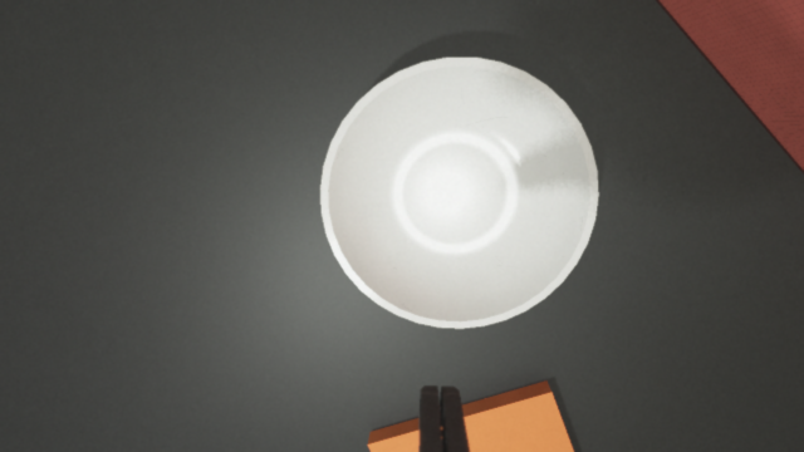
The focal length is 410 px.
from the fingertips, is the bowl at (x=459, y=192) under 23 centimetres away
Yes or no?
Yes
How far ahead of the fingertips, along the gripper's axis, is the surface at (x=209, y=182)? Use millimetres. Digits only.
104
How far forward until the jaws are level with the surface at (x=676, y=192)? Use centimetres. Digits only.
9.3
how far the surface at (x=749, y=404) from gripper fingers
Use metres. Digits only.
0.190
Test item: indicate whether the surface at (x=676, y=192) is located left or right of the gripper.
right
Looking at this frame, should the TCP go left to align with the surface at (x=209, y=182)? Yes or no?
Yes
